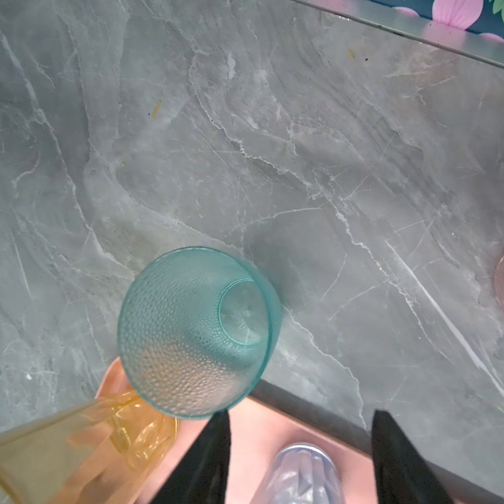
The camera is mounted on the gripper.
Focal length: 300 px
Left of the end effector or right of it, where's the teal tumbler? left
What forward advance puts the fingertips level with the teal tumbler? 6 inches
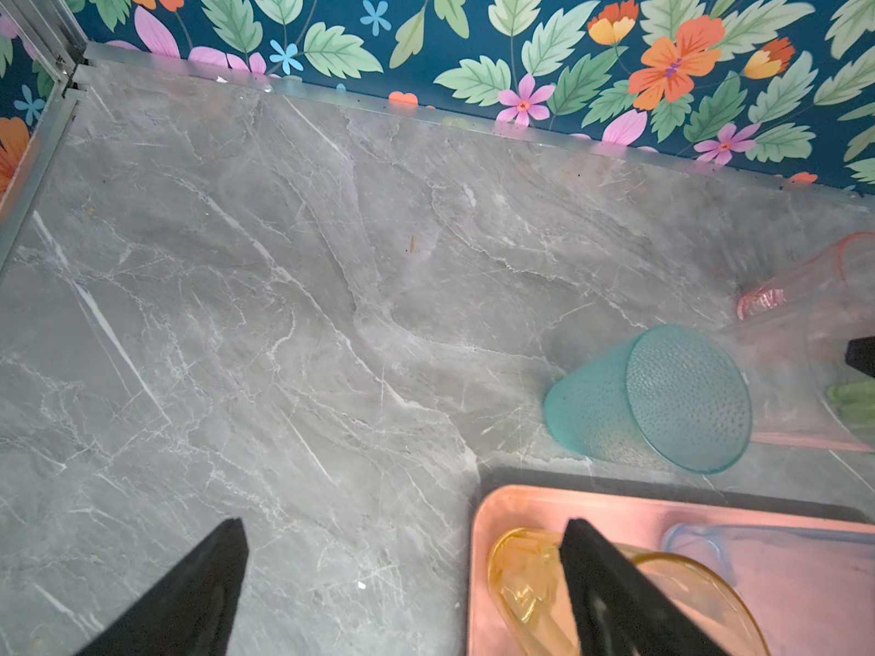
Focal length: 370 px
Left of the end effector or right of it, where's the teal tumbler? right
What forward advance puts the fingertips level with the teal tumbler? 4 inches
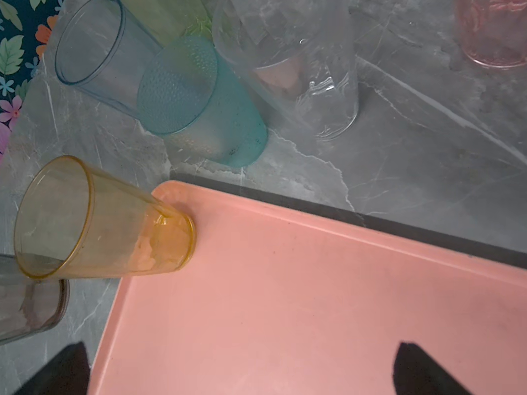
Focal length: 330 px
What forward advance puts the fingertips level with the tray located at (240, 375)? 5 inches
